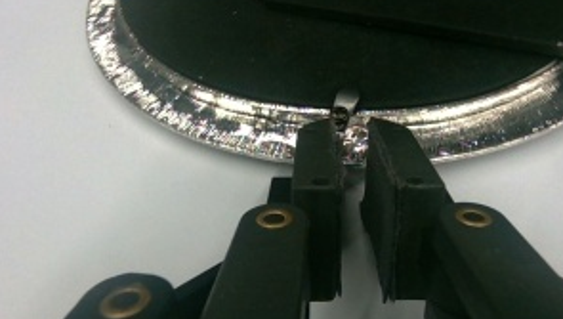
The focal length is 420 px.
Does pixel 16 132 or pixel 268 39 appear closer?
pixel 268 39

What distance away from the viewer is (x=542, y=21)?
101 millimetres

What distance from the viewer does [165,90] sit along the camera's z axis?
0.394 ft

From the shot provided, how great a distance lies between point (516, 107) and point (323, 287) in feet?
0.22

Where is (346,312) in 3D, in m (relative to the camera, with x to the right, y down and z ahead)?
(0.016, 0.037, 0.097)

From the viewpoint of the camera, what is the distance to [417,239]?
69 millimetres

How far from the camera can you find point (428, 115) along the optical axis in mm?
99

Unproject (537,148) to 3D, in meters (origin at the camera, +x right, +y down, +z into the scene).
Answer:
(0.071, -0.003, 0.109)

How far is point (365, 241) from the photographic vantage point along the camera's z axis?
101 millimetres

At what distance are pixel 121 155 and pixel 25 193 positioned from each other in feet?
0.09

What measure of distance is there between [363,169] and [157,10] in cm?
8.5

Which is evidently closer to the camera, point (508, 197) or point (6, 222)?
point (508, 197)

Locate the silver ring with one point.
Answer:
(208, 121)

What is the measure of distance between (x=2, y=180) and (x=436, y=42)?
5.13 inches

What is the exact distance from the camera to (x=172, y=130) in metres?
0.13

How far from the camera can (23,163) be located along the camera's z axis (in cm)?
13.2

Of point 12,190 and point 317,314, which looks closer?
point 317,314

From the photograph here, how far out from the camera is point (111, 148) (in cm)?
13.0
